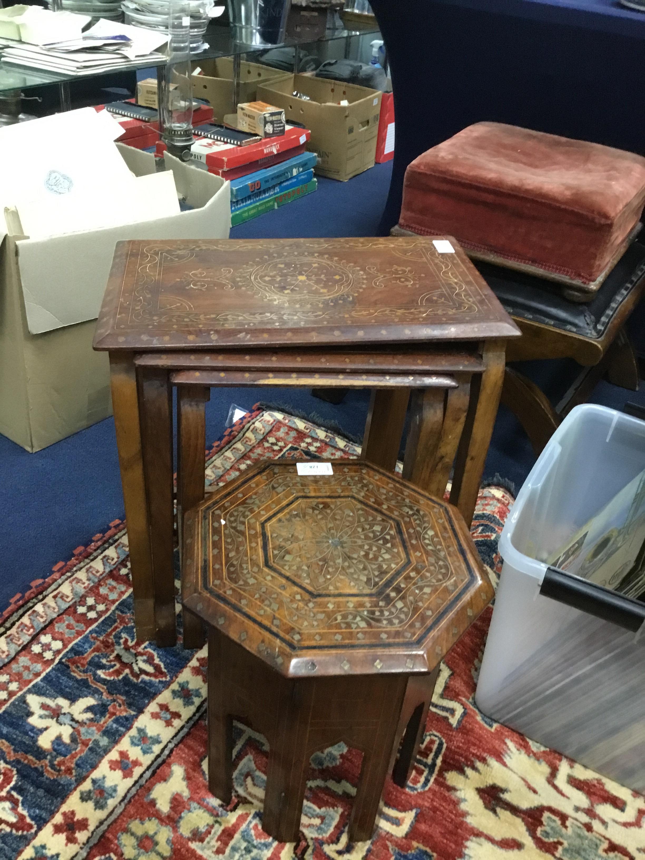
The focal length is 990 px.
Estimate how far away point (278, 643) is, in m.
0.972
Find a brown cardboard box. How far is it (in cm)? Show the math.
Position in the image: (331, 120)
Edges: (280, 77), (373, 157)
Apparent size = √((373 − 280)² + (157 − 77)²) = 123 px
True size ≈ 29.4 cm
Depth = focal length × true size ÷ apparent size = 990 × 29.4 ÷ 123 = 236.6 cm
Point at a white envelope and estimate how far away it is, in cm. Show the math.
Position in the image: (101, 207)
Edges: (22, 223), (176, 194)
Apparent size = √((176 − 22)² + (223 − 194)²) = 157 px
True size ≈ 22.3 cm
Depth = focal length × true size ÷ apparent size = 990 × 22.3 ÷ 157 = 140.6 cm
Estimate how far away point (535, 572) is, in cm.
109.4
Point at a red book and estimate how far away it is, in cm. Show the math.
Position in the image: (248, 166)
Edges: (157, 157), (303, 150)
Apparent size = √((303 − 157)² + (157 − 150)²) = 146 px
True size ≈ 31.2 cm
Depth = focal length × true size ÷ apparent size = 990 × 31.2 ÷ 146 = 211.6 cm
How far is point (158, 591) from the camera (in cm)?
120.6
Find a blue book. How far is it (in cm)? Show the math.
Position in the image: (271, 175)
Edges: (230, 192), (316, 156)
Apparent size = √((316 − 230)² + (192 − 156)²) = 93 px
True size ≈ 20.2 cm
Depth = focal length × true size ÷ apparent size = 990 × 20.2 ÷ 93 = 215.0 cm
